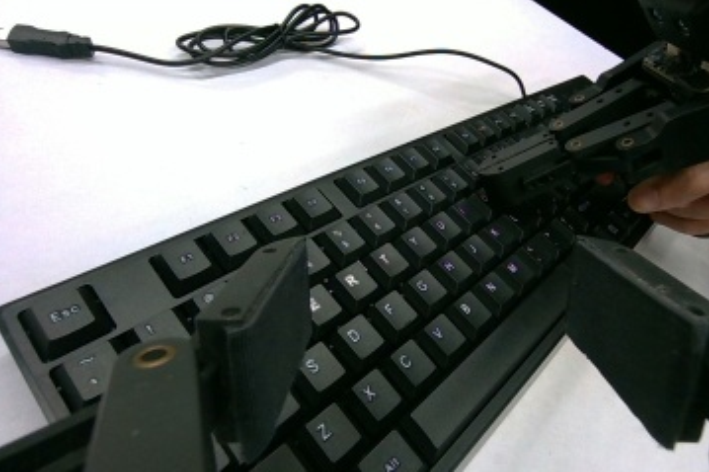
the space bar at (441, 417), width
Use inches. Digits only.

0.7

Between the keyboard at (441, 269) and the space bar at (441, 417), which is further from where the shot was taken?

keyboard

